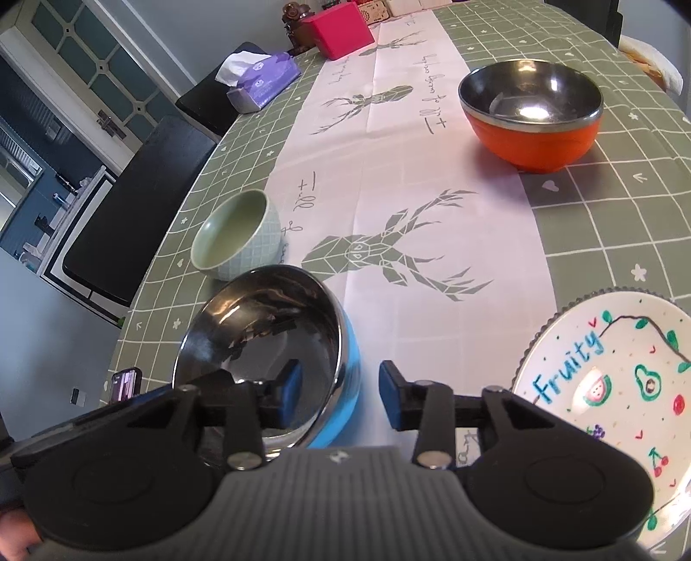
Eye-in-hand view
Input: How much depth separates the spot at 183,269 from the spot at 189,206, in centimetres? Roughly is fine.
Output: 10
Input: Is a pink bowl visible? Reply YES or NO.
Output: NO.
